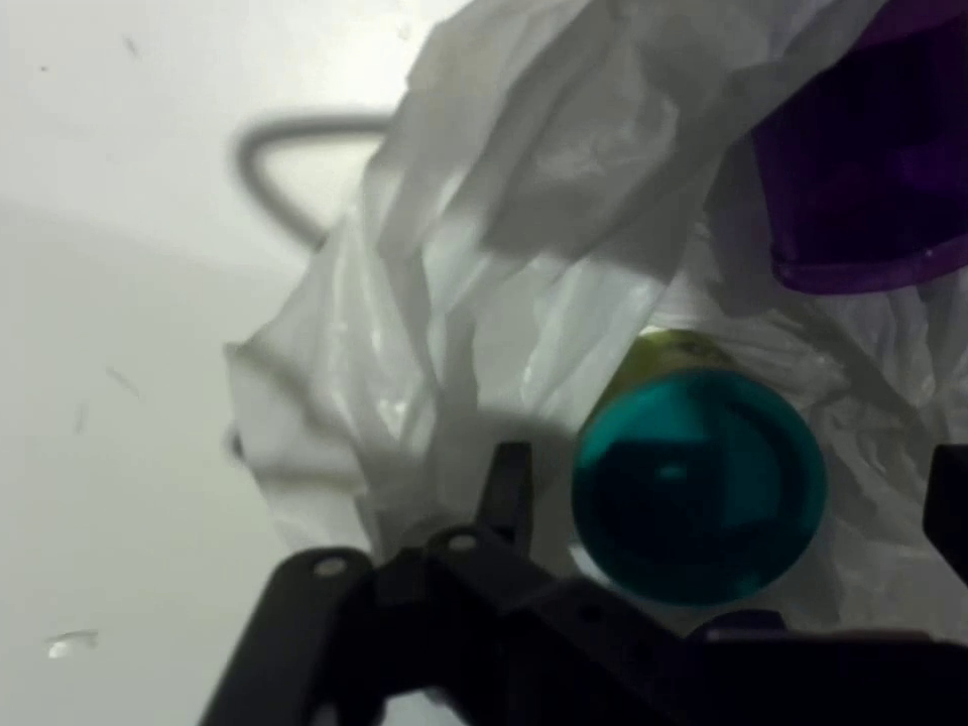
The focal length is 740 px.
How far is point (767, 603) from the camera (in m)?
0.207
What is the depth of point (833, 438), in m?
0.191
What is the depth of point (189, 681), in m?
0.221
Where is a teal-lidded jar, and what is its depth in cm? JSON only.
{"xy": [696, 494], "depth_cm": 14.6}
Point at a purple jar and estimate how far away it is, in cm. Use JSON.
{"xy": [872, 171], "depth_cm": 14.3}
